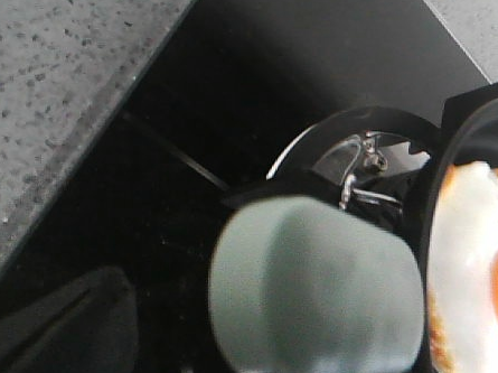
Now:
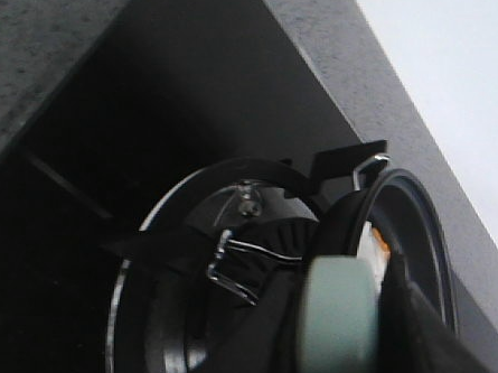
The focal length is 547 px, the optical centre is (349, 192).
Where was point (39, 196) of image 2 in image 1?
[158, 153]
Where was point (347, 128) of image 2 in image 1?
[478, 73]
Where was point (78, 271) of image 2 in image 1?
[204, 231]
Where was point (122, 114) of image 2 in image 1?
[234, 66]
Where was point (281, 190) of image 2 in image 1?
[406, 145]
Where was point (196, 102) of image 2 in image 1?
[310, 51]
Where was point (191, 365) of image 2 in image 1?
hidden
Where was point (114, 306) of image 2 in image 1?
hidden
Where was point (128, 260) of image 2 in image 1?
hidden
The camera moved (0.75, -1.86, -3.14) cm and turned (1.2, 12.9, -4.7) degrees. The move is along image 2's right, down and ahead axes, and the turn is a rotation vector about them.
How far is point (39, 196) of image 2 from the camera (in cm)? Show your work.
Same point in image 1: (158, 153)
Lens distortion: small
Without the rotation = (158, 153) rotated by (-1.2, -12.9, 4.7) degrees = (10, 138)
Shift in y = 138 - 196 = -58 px
Pixels from centre = 138 - 192 = -54 px
Depth = (focal length * move down - pixels from centre * move ahead) / shift = (547 * (-1.86) - (-54) * (-3.14)) / (-58) = (-1017.42 - 169.56) / (-58) = -1186.98 / (-58) = 20.5 cm
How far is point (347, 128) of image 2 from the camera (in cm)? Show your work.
Same point in image 1: (478, 73)
Lens distortion: small
Without the rotation = (478, 73) rotated by (-1.2, -12.9, 4.7) degrees = (361, 94)
Shift in y = 94 - 128 = -34 px
Pixels from centre = 94 - 192 = -98 px
Depth = (focal length * move down - pixels from centre * move ahead) / shift = (547 * (-1.86) - (-98) * (-3.14)) / (-34) = (-1017.42 - 307.72) / (-34) = -1325.14 / (-34) = 39.0 cm
